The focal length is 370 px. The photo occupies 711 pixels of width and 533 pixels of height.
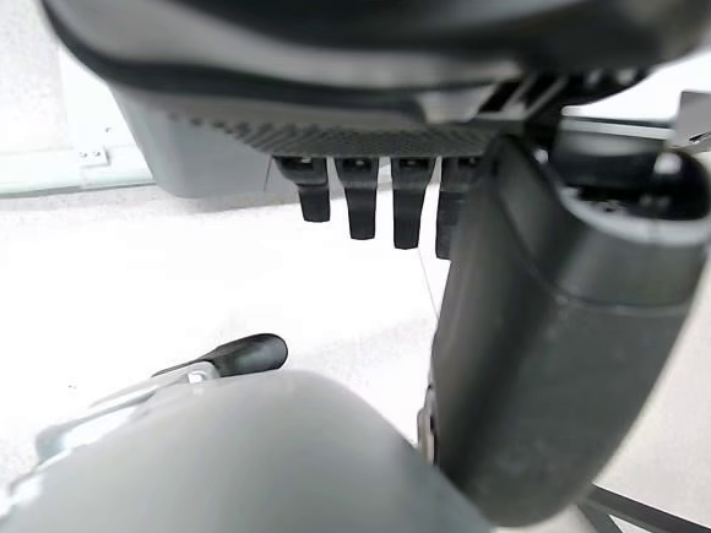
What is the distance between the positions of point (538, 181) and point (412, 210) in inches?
3.97

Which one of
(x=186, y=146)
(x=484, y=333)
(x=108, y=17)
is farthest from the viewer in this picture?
(x=186, y=146)

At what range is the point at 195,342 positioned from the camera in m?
0.55

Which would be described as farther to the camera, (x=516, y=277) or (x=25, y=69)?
(x=25, y=69)

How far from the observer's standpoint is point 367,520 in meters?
0.09

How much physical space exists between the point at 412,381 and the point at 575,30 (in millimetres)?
631

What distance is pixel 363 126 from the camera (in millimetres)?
66

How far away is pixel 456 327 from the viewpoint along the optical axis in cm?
7.7

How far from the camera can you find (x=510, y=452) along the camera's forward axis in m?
0.07

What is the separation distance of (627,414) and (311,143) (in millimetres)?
80

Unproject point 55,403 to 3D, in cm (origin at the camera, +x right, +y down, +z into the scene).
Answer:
(-37.7, 17.3, 49.0)

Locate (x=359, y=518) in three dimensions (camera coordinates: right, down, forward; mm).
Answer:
(1, 61, 89)

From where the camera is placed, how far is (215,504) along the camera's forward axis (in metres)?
0.10

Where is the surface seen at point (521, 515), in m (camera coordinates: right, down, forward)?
(0.038, 0.056, 0.081)

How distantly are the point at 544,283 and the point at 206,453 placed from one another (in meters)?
0.11

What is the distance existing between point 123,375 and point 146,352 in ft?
0.13

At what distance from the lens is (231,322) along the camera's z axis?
56.4 centimetres

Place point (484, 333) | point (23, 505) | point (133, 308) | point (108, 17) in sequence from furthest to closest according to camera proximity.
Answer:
1. point (133, 308)
2. point (23, 505)
3. point (484, 333)
4. point (108, 17)

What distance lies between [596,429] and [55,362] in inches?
24.19

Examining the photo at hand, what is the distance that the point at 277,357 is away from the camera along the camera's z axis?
0.53 meters

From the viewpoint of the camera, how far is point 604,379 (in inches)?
2.34

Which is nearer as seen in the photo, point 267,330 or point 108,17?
point 108,17
